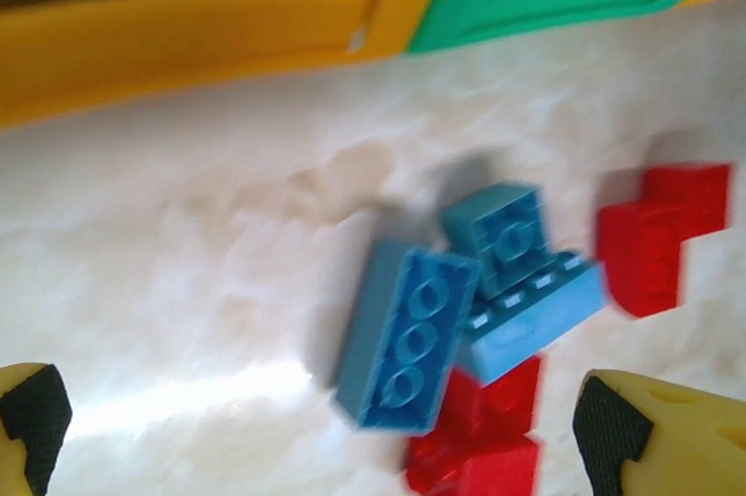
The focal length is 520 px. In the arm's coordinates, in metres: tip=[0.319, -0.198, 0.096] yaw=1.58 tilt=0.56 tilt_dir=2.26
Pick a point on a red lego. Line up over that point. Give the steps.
Red lego: pixel (700, 186)
Going straight down, the gripper lands at: (204, 282)
Gap right in the picture ≈ 0.220 m
Gap up in the picture ≈ 0.027 m
Picture right, in the arm's axes = (cos(yaw), sin(yaw)) = (cos(1.58), sin(1.58)) = (-0.009, 1.000)
Picture up, in the arm's axes = (-sin(yaw), cos(yaw)) = (-1.000, -0.009)
Move = gap right · picture right + gap up · picture up = 0.220 · (-0.009, 1.000) + 0.027 · (-1.000, -0.009) = (-0.029, 0.220) m
Goal = tip + move = (0.319, -0.198) + (-0.029, 0.220) = (0.290, 0.022) m
Length of the move = √((-0.029)² + 0.220²) = 0.222 m
Lined up already (within 0.02 m)? 0.222 ≥ 0.02, so no
